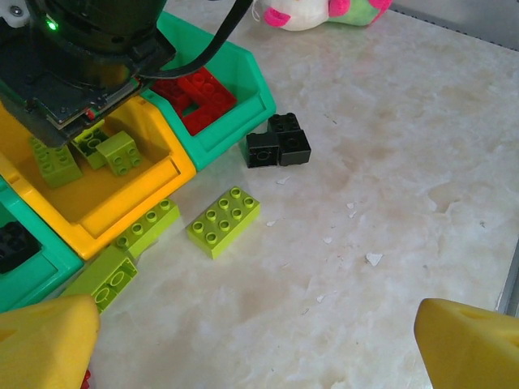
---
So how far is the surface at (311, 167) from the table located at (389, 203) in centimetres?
9
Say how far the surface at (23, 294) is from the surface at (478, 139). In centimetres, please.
47
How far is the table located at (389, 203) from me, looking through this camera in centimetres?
32
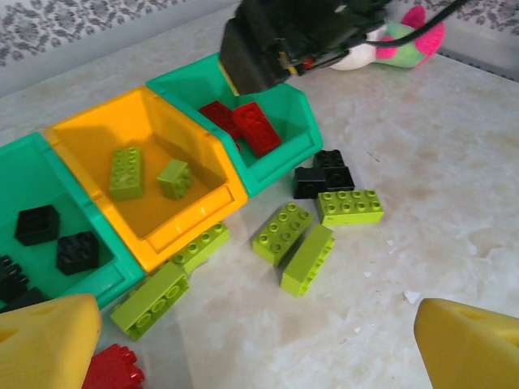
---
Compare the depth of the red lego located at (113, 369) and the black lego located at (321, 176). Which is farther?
black lego
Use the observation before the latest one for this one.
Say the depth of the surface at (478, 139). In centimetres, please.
37
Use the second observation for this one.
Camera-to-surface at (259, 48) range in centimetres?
24
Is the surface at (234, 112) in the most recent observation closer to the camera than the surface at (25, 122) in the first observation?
no
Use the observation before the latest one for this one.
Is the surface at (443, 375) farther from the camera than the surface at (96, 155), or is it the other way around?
surface at (96, 155)
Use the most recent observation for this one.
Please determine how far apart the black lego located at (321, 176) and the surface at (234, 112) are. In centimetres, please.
14
